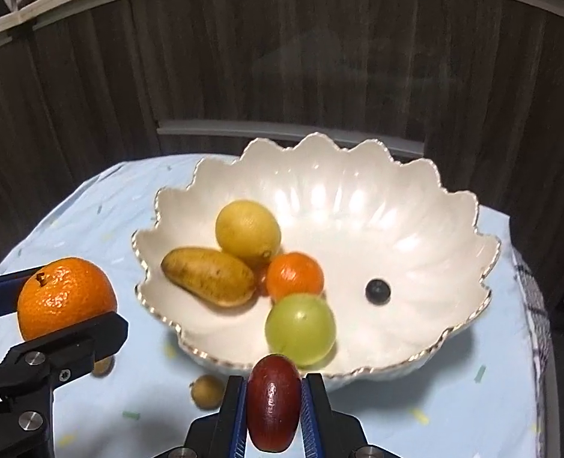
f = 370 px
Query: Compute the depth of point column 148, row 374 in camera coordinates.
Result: 25.1 cm.
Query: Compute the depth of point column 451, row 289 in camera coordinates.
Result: 26.1 cm.
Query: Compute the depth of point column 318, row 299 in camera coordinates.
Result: 24.0 cm.
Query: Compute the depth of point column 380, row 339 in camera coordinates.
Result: 25.9 cm.
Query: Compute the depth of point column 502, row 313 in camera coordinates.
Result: 26.7 cm.
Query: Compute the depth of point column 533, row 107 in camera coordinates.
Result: 51.7 cm.
